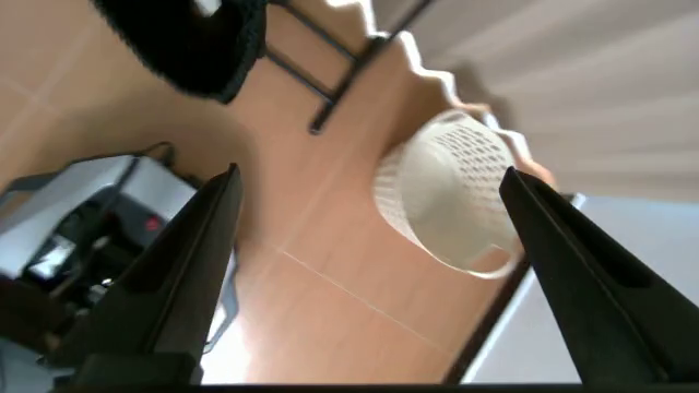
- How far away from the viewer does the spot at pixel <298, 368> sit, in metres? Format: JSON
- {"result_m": 1.25}
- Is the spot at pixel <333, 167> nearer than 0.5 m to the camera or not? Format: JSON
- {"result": false}
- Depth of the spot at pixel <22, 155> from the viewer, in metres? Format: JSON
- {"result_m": 1.01}
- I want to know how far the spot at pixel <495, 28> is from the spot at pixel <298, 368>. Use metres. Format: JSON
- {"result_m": 1.21}
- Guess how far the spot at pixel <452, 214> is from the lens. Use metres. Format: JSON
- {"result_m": 1.28}
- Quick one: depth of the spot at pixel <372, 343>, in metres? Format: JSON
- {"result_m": 1.32}
